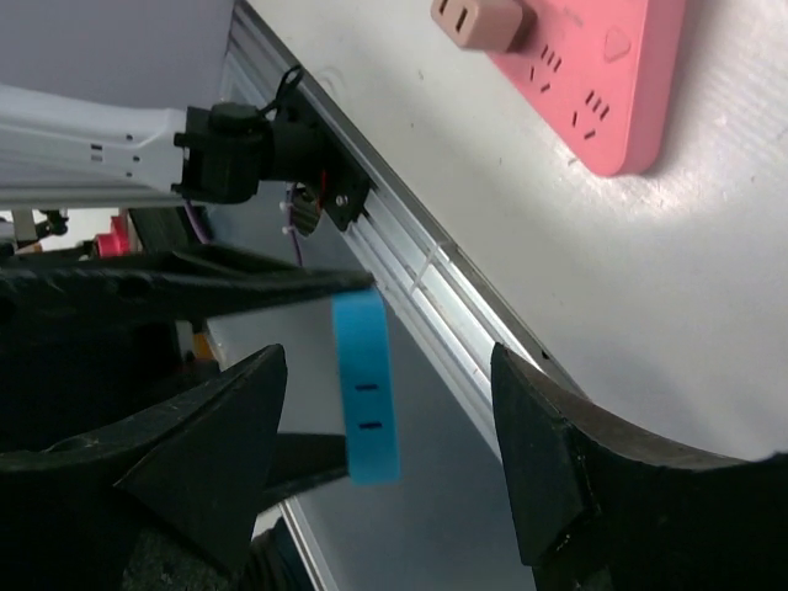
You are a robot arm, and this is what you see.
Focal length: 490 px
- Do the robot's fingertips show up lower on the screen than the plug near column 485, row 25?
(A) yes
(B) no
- (A) yes
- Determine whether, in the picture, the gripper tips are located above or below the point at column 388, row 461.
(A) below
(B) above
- (B) above
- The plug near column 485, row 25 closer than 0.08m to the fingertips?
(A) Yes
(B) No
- (B) No
